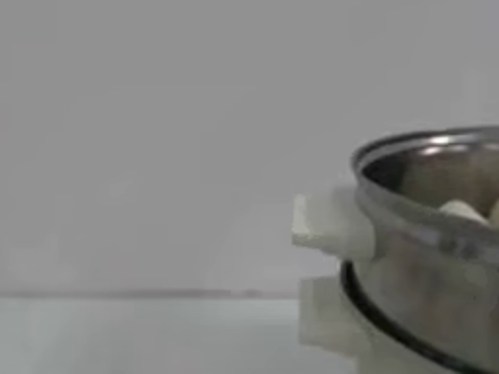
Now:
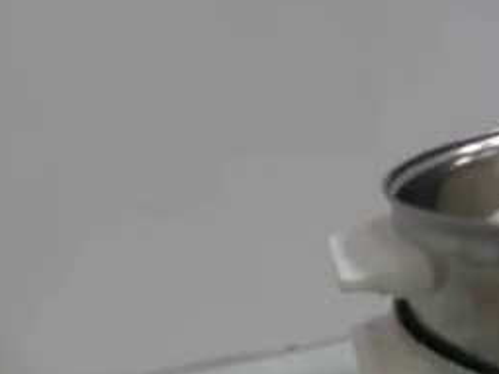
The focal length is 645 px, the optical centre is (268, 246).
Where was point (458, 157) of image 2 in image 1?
[428, 146]
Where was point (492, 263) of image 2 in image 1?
[431, 246]
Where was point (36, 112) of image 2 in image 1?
[49, 19]
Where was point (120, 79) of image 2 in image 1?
[136, 4]
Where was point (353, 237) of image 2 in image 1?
[315, 200]
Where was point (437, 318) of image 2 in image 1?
[374, 285]
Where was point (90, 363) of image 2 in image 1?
[59, 269]
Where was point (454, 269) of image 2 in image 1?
[396, 244]
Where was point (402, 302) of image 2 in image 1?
[348, 266]
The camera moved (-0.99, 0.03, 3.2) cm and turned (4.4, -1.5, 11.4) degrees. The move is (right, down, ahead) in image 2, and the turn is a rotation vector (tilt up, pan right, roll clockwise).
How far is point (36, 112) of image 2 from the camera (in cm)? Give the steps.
In image 1: (49, 19)
Lens distortion: small
Corrected for the turn = (49, 19) rotated by (-4.4, 1.5, -11.4) degrees = (38, 119)
Shift in y = 119 - 112 = 7 px, too small to triangulate
Depth ≈ 61.8 cm
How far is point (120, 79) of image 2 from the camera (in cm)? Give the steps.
In image 1: (136, 4)
Lens distortion: small
Corrected for the turn = (136, 4) rotated by (-4.4, 1.5, -11.4) degrees = (117, 88)
Shift in y = 88 - 79 = 9 px, too small to triangulate
Depth ≈ 61.4 cm
